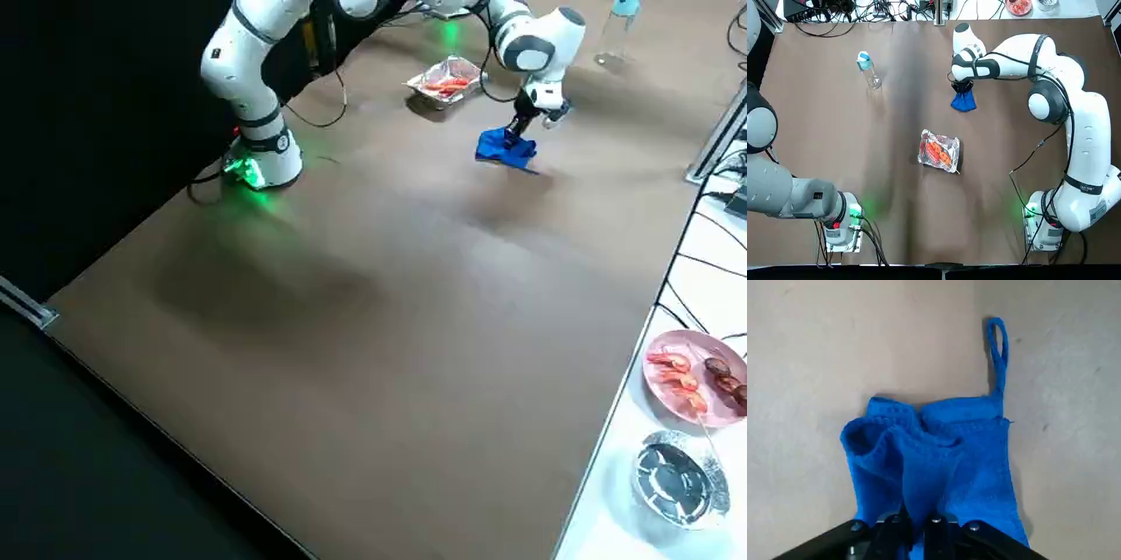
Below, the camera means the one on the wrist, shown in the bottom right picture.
(1) The dishcloth located at (940, 466) is less than 3 inches from camera, true?
Solution: no
(2) What's the depth to the spot at pixel (1039, 305) in inches? A rough figure will do.
Solution: ~5 inches
(3) Farther one, the spot at pixel (944, 525) or the spot at pixel (875, 328)?
Solution: the spot at pixel (875, 328)
(4) Camera distance of the spot at pixel (1103, 342) in inches? A rough figure will do.
Solution: ~6 inches
